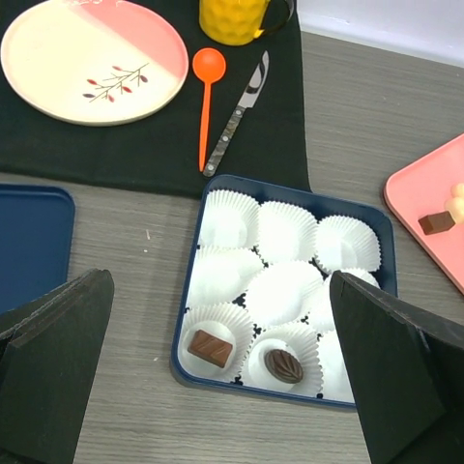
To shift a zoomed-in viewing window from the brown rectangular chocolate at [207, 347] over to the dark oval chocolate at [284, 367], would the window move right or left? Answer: right
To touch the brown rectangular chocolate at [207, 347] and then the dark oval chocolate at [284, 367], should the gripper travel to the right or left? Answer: right
